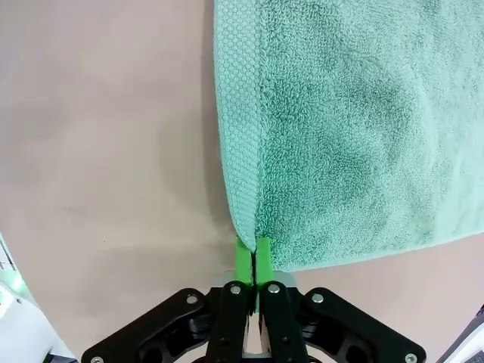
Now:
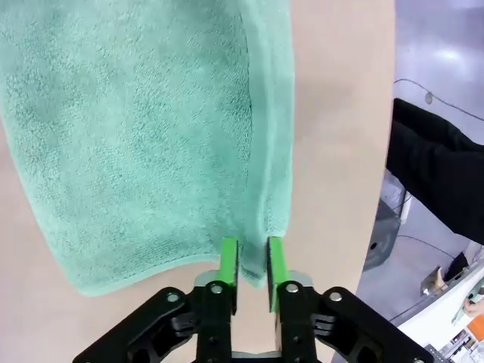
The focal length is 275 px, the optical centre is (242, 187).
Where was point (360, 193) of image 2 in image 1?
out of view
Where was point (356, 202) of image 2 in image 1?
out of view
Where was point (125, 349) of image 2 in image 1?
on the gripper
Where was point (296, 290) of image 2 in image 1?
on the gripper
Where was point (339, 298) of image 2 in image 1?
on the gripper
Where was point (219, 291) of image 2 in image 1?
on the gripper
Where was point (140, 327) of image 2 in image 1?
on the gripper
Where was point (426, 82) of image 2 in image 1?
out of view
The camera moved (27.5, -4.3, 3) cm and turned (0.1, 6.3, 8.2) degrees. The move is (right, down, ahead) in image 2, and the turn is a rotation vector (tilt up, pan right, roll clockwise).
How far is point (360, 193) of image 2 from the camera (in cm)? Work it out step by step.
In image 1: out of view, so can't triangulate
Depth ≈ 22.5 cm
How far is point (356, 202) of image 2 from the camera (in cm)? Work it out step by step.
In image 1: out of view, so can't triangulate
Depth ≈ 22.7 cm
